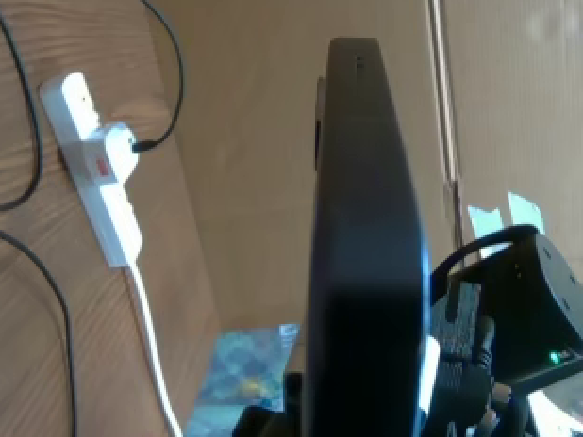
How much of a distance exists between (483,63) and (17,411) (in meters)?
0.806

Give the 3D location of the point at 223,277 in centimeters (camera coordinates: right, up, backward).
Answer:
(-11.8, -10.6, -109.0)

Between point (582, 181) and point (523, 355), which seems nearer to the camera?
point (523, 355)

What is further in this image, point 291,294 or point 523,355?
point 291,294

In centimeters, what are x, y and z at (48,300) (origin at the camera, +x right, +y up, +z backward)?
(-20.8, -7.1, -53.3)

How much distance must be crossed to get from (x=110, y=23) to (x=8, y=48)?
27.6cm

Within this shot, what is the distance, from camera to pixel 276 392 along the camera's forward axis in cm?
115.7

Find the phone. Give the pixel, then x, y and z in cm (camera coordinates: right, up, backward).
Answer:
(366, 266), at (0.7, -0.4, -5.5)

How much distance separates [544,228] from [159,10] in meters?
0.726

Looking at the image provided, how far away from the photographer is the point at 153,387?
0.741m

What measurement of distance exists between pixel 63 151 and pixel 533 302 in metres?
0.484

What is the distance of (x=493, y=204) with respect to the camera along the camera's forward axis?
102.8 cm

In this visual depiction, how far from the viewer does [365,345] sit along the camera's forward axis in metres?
0.054

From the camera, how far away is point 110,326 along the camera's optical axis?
2.128 ft

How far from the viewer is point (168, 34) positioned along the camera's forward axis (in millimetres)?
962

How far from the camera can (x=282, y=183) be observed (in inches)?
40.66

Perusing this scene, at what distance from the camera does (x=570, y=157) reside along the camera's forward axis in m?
0.995

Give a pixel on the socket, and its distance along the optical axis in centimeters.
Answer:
(99, 170), 59.8 centimeters

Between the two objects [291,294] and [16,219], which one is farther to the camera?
[291,294]
